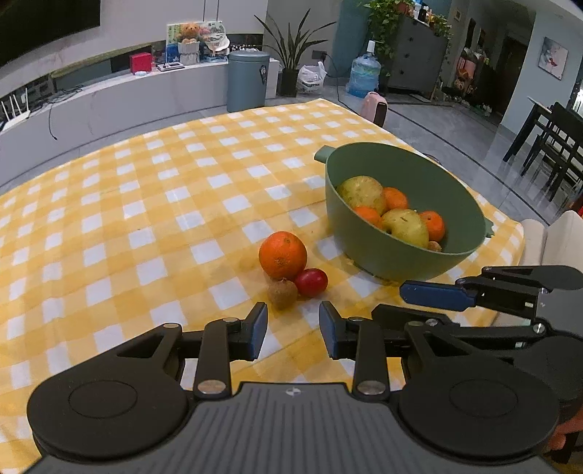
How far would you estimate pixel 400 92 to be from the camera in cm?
274.6

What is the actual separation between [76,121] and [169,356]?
1.70 metres

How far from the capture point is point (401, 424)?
0.04 meters

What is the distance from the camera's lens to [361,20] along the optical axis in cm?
190.9

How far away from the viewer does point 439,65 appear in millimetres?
2531

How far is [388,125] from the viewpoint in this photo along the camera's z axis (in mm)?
1774

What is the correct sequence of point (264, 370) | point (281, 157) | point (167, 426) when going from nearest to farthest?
1. point (167, 426)
2. point (264, 370)
3. point (281, 157)

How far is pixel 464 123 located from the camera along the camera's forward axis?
2495 millimetres

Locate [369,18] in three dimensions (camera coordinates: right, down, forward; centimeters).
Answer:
(75.8, -224.5, 191.2)

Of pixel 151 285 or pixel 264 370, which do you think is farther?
pixel 151 285

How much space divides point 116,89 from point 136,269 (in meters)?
1.49

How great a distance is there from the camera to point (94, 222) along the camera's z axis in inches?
11.03

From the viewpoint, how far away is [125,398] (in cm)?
4.7

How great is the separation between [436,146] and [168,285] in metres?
2.01

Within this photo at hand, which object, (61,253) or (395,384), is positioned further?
(61,253)

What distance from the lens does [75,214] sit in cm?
28.4

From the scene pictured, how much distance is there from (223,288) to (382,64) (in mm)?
2848

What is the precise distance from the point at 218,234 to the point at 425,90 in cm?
360.0

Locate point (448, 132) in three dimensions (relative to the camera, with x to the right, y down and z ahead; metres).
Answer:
(1.429, -1.028, 2.040)

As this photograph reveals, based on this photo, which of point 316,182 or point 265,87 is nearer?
point 316,182

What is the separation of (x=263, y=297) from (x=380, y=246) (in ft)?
0.38

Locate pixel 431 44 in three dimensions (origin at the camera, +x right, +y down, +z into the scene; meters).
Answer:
(1.600, -2.308, 2.193)

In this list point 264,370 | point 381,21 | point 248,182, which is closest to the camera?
point 264,370
